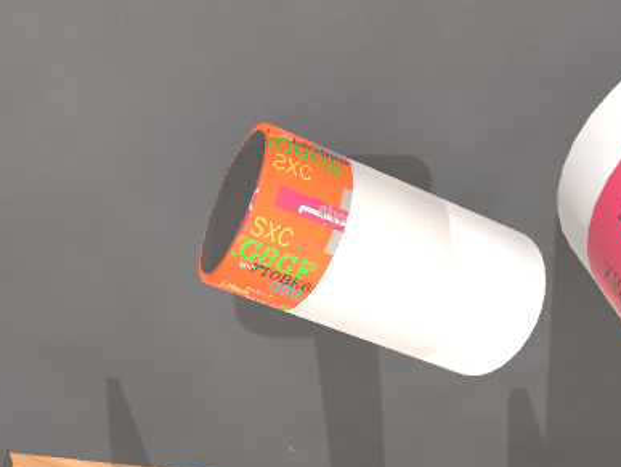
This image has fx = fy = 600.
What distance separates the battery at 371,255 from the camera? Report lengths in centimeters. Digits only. 10.8
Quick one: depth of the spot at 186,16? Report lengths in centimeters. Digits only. 11.0
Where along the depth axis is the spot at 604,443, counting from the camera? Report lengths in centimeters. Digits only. 20.0
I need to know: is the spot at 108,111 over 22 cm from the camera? nope
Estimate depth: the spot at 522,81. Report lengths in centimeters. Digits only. 12.5
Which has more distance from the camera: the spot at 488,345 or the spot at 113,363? spot at 113,363
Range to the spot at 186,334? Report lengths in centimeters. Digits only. 15.9
